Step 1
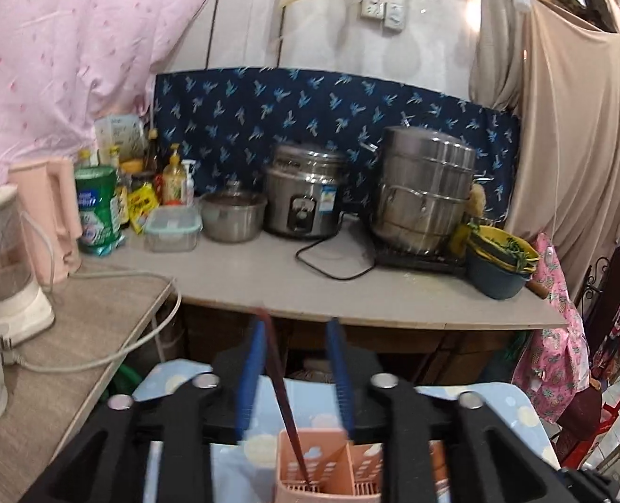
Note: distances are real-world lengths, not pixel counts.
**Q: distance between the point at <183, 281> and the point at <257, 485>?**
~43.0 cm

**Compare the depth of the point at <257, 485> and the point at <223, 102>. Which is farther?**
The point at <223, 102> is more distant.

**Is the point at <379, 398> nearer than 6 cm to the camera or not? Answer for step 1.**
Nope

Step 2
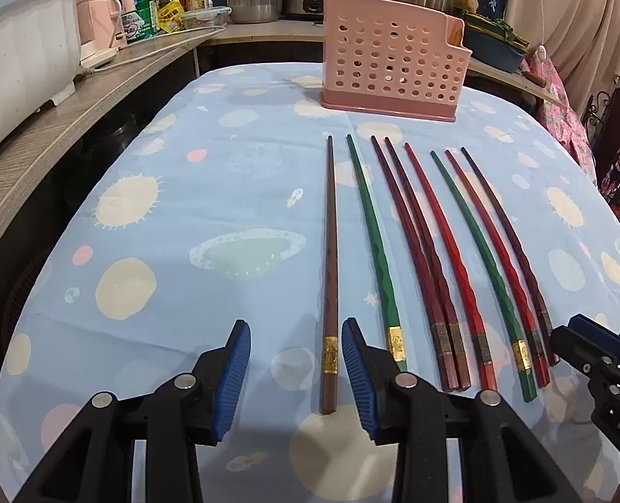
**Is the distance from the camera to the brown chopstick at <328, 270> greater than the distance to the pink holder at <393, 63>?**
Nope

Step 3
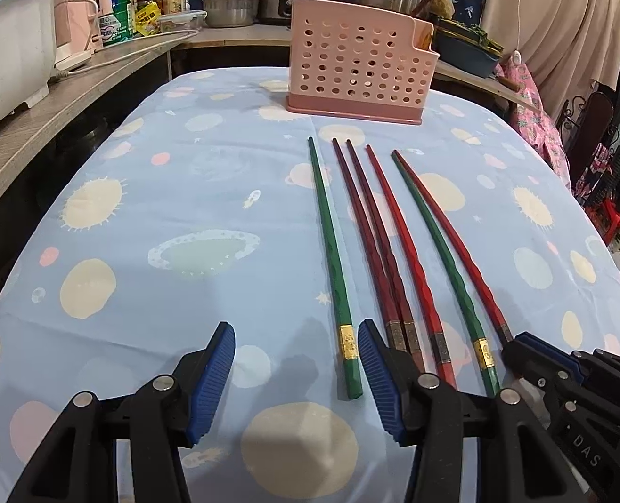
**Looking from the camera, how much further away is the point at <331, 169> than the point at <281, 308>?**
Approximately 9.0 cm.

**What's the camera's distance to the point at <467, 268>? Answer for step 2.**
Roughly 18.1 cm.

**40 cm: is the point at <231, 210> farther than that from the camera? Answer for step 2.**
Nope

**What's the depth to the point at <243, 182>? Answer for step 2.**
I'd estimate 22.5 cm.

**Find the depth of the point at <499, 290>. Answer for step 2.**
Estimated at 16.7 cm.

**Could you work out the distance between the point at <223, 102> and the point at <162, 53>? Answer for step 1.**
roughly 32.6 cm

